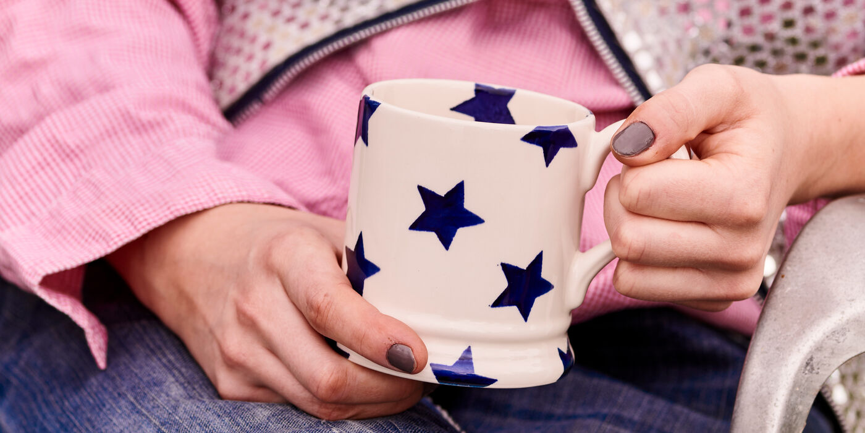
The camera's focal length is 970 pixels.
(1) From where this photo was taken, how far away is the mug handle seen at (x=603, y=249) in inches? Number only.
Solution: 13.9
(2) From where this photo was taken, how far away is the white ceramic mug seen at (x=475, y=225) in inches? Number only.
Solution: 12.7
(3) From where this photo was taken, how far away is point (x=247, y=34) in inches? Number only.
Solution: 20.2
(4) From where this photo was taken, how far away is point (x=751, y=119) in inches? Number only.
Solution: 14.0
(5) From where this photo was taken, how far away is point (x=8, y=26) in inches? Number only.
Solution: 18.9
